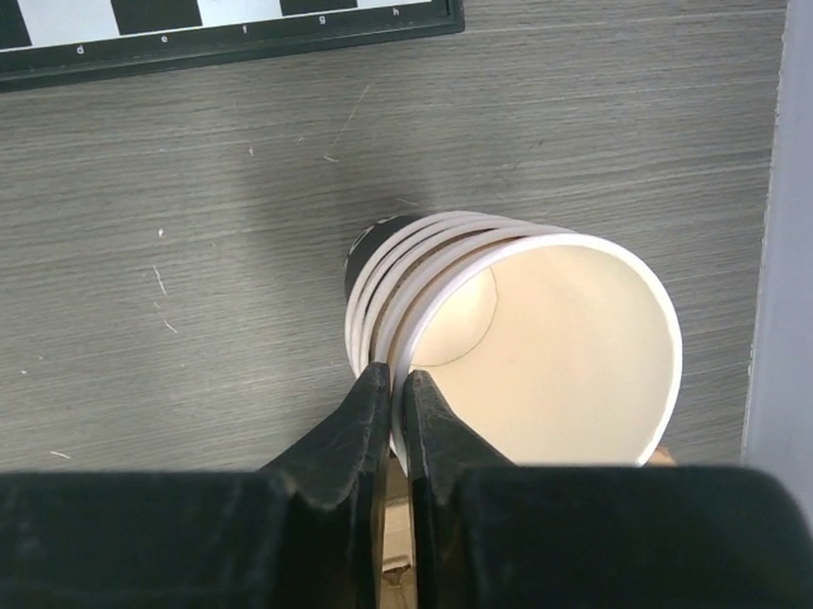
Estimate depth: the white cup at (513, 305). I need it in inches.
Around 9.0 inches.
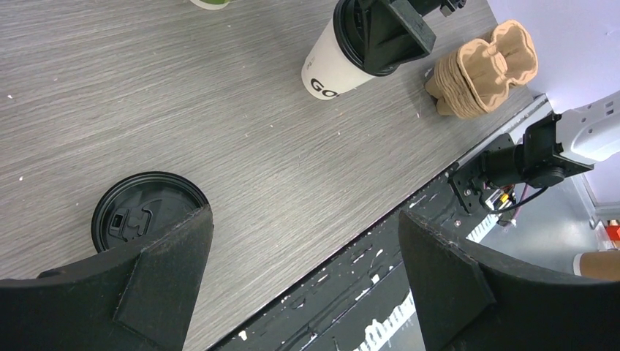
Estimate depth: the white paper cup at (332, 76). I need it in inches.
Around 14.2 inches.
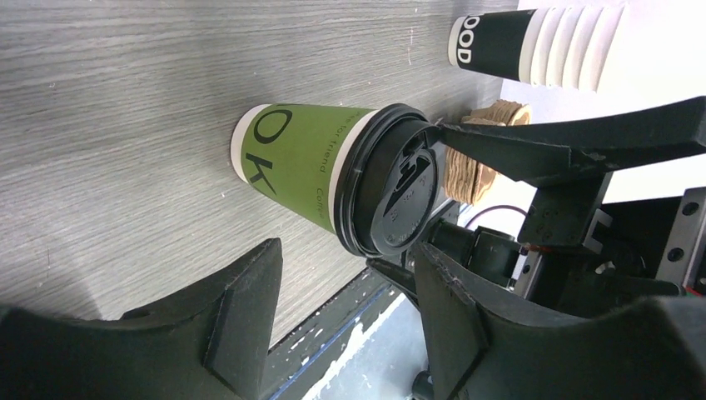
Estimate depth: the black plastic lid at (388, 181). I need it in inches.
Around 6.9 inches.
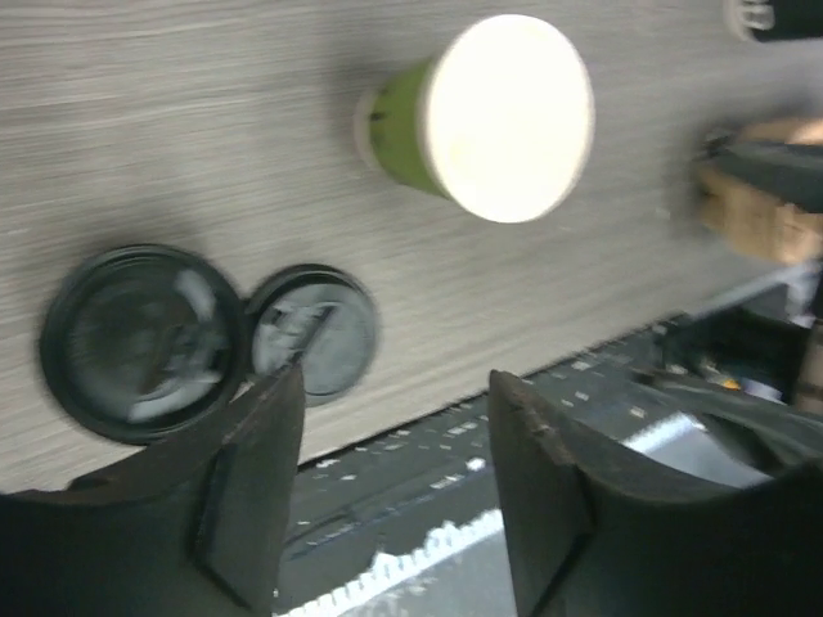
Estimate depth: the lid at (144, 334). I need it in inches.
Around 10.2 inches.
